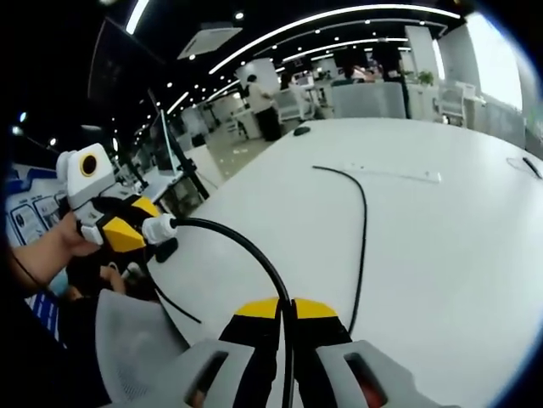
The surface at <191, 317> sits 0.28 m from the camera.
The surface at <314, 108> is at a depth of 2.72 m.
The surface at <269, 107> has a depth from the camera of 2.99 m.
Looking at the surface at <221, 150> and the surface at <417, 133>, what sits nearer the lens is the surface at <417, 133>.
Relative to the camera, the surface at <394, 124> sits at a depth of 0.67 m.
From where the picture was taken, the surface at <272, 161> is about 0.72 m away.
